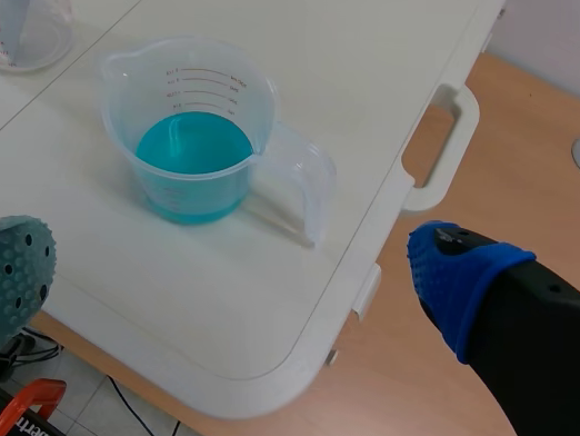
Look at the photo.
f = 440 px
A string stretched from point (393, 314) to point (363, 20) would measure 32.0 cm.
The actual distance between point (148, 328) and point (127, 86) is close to 15.0 cm.
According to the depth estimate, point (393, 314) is 51.6 cm from the camera.
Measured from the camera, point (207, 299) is 28.4 cm away.
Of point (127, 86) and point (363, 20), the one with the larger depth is point (363, 20).
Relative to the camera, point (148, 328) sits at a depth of 27.0 cm.
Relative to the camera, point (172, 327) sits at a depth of 27.3 cm.
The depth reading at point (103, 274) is 27.7 cm.
